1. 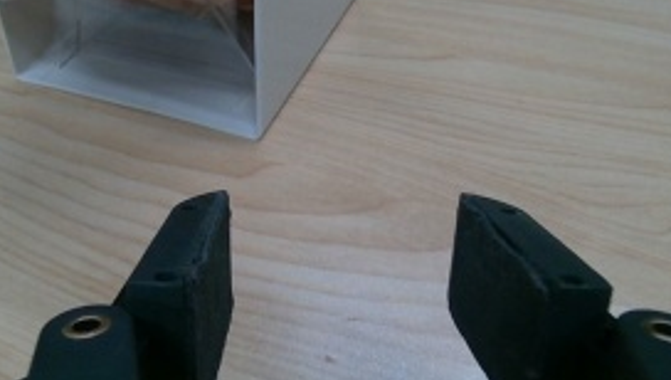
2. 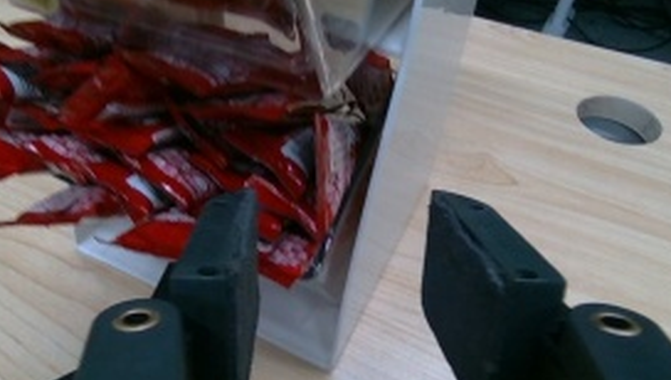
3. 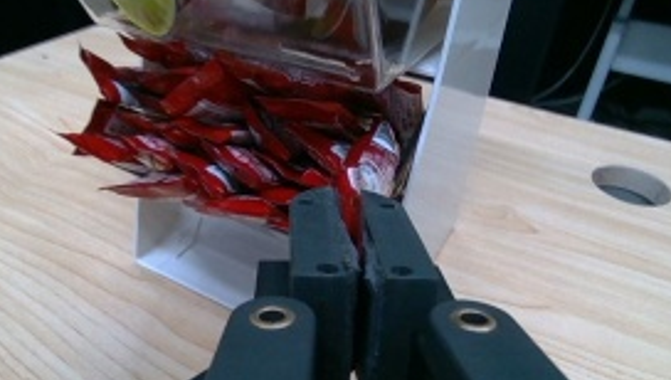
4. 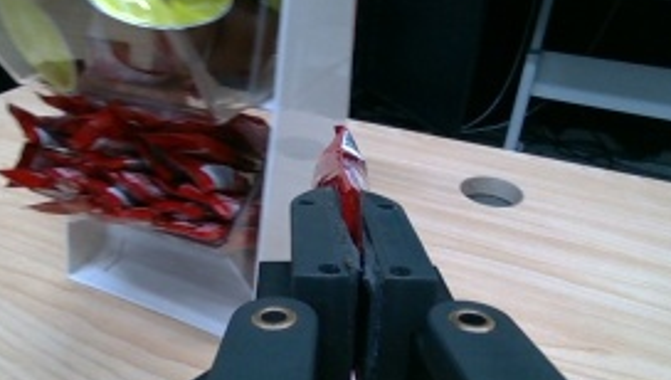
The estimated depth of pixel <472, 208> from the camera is 42.3 centimeters.
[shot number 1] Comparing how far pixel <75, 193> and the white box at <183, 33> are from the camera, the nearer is pixel <75, 193>.
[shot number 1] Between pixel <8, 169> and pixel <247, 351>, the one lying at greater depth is pixel <8, 169>.
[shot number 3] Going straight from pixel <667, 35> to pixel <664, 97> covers 33.0 centimeters.
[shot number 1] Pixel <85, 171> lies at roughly 21.8 centimeters from the camera.
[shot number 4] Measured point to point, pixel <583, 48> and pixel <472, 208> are 158.6 centimeters apart.
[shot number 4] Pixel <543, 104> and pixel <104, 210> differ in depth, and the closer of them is pixel <104, 210>.
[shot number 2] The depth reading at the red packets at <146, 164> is 14.9 centimeters.
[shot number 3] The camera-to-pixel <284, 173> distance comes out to 18.8 centimeters.
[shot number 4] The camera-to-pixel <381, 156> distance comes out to 49.2 centimeters.
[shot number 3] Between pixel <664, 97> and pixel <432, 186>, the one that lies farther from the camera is pixel <664, 97>.
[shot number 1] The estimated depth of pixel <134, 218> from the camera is 20.1 centimeters.
